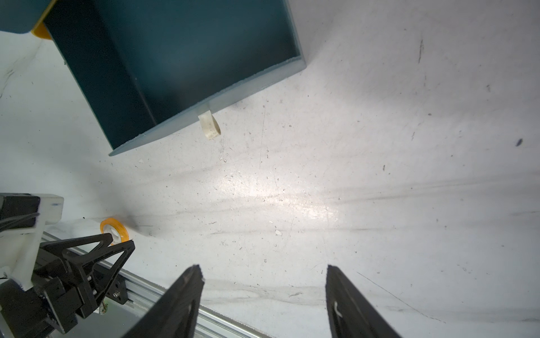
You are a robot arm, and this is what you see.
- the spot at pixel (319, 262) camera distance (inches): 9
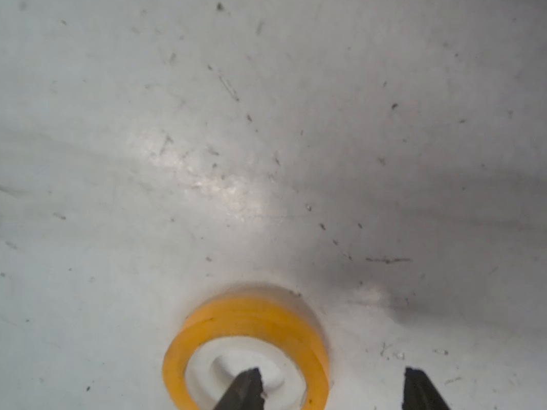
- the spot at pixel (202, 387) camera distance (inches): 5
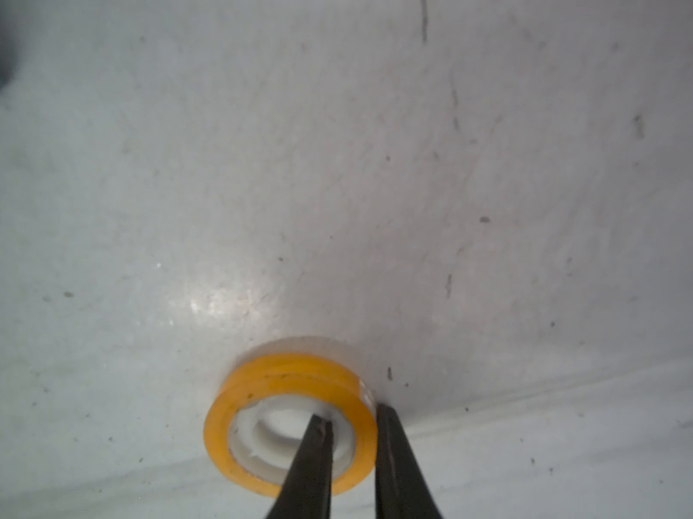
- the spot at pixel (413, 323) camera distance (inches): 3
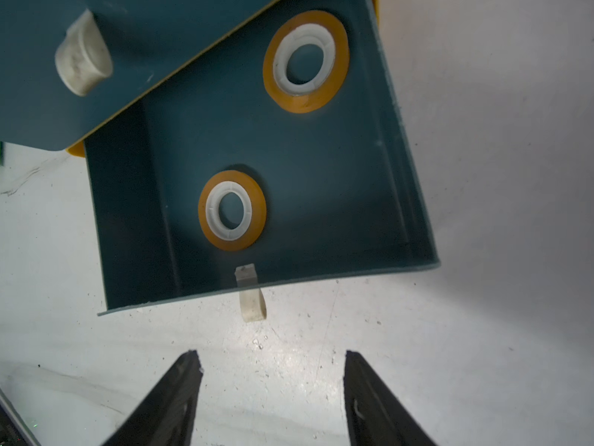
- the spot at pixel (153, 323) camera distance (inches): 8
